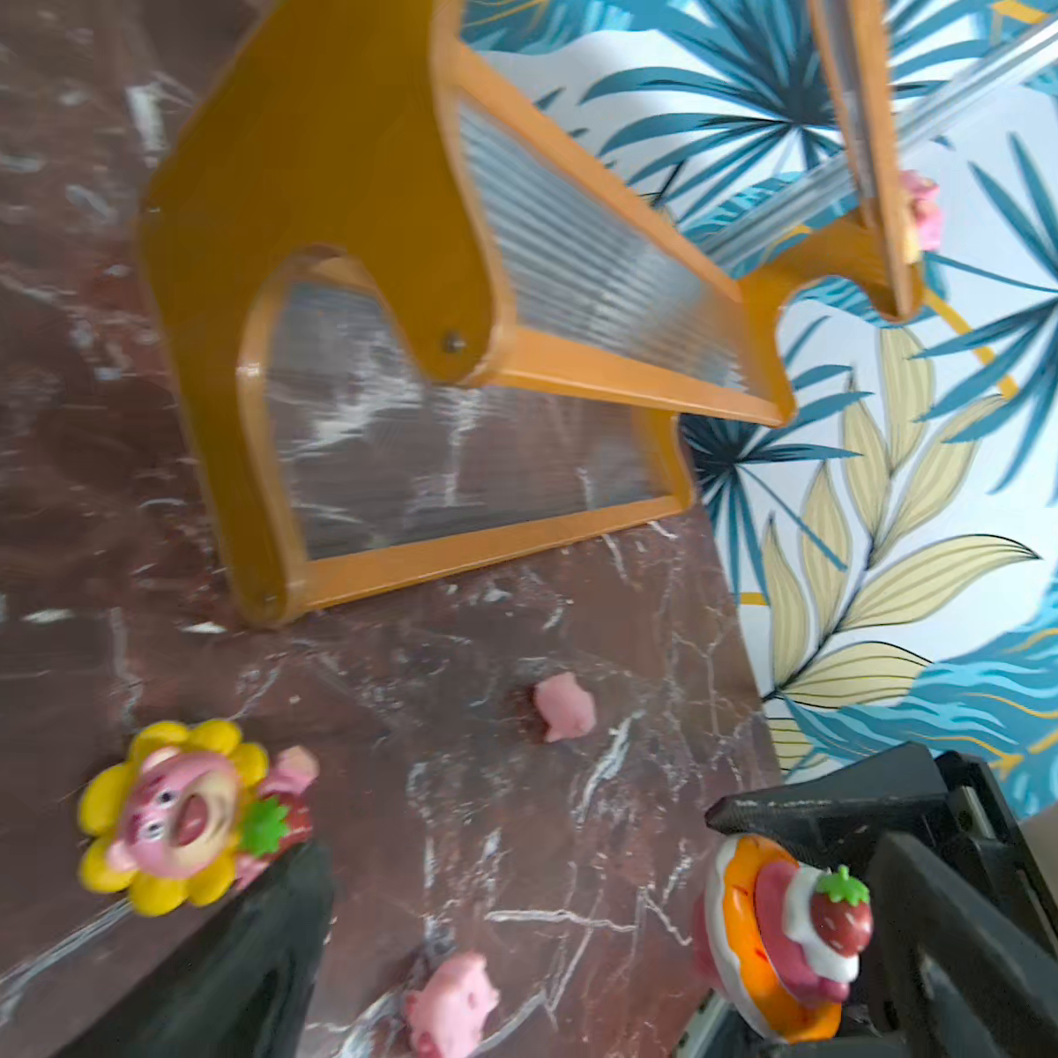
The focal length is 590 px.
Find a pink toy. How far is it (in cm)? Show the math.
Position in the image: (451, 1008)
Edges: (407, 1016), (498, 998)
Size in the image = sqrt((498 - 407)^2 + (1016 - 998)^2) = 93 px
True size ≈ 4.1 cm
Distance from the camera = focal length * true size / size in the image = 590 * 4.1 / 93 = 26.0 cm
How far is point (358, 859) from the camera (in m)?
0.271
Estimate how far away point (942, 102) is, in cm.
70.2
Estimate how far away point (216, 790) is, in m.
0.205
